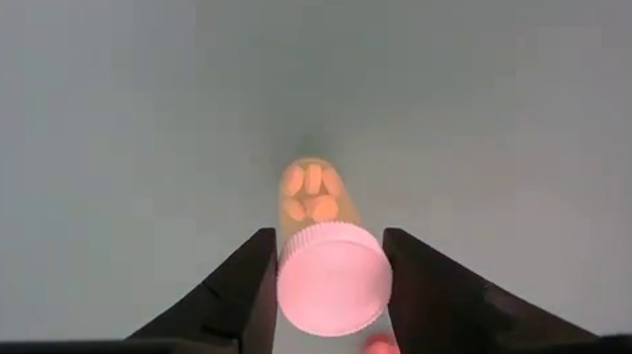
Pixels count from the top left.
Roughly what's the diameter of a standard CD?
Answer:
About 12 cm.
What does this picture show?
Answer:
It's a wrist-camera view of a gripper at a small capped bottle over a plain grey surface.
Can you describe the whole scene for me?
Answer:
Two dark gripper fingers reach in from the bottom of the frame around a small bottle with a pale pinkish cap. The bottle is orange-tinted and has pill-like pieces showing in it. The background is a plain grey surface, with a small reddish object partly visible near the bottom edge.
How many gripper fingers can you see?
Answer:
There are two gripper fingers.
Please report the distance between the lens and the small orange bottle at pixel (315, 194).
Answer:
12.3 centimetres.
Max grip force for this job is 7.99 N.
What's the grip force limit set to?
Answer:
The grip force limit is 7.99 N.
